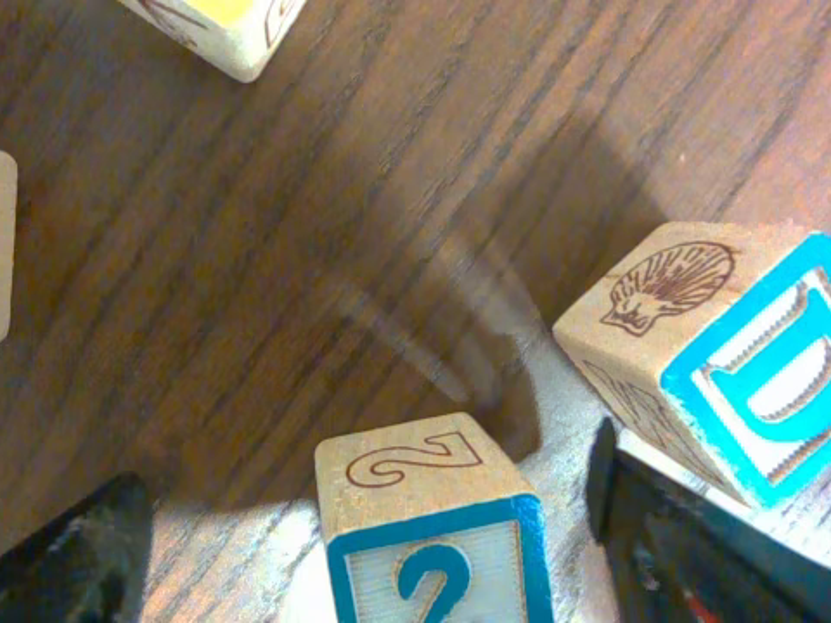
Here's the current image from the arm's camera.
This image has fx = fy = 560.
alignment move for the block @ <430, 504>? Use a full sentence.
To point right at the block @ <430, 504>, I need to shift 1.0 cm right and 1.5 cm up.
